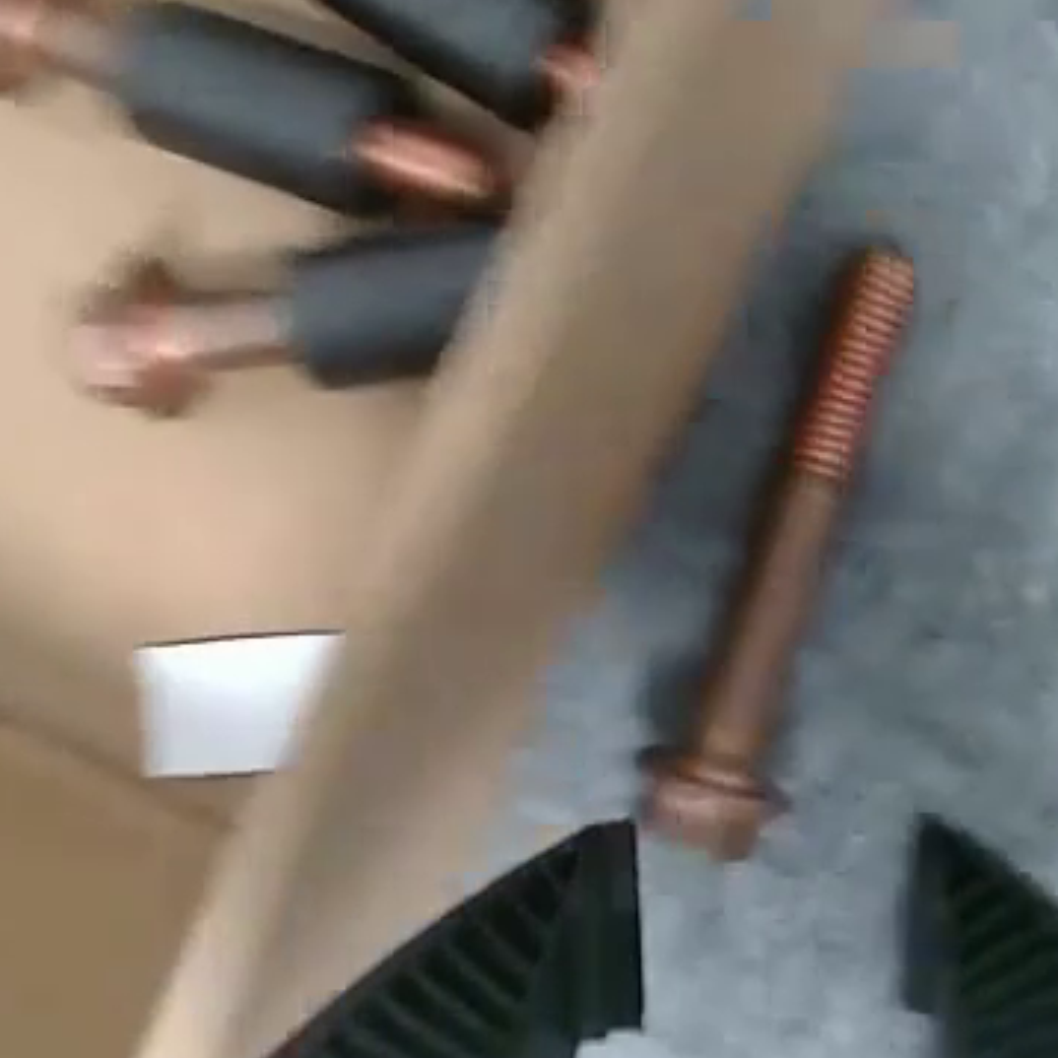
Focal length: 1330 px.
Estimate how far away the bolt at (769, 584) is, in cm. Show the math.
True span ≈ 7.4 cm
Edge pixels: (697, 847), (861, 252)
Apparent span = √((861 − 697)² + (847 − 252)²) = 617 px
Depth = focal length × true span / apparent span = 1330 × 7.4 / 617 = 16.0 cm
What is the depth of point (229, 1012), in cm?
11.7
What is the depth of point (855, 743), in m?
0.171
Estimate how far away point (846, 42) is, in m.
0.154
